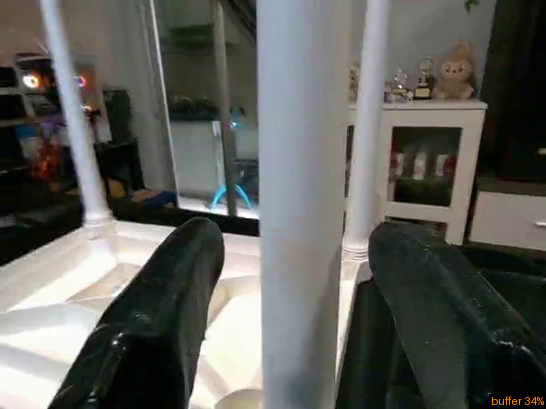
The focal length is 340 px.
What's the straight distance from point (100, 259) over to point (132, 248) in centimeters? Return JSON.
{"value_cm": 4.8}
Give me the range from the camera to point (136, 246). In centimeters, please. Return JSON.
{"value_cm": 52.9}
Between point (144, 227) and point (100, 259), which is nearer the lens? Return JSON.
{"value": "point (100, 259)"}
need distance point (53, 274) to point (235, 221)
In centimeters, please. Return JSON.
{"value_cm": 29.0}
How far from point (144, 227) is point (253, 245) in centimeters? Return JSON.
{"value_cm": 21.1}
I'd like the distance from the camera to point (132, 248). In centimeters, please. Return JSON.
{"value_cm": 52.6}
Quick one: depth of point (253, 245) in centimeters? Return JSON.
{"value_cm": 50.0}
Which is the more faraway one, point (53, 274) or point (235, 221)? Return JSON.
{"value": "point (235, 221)"}
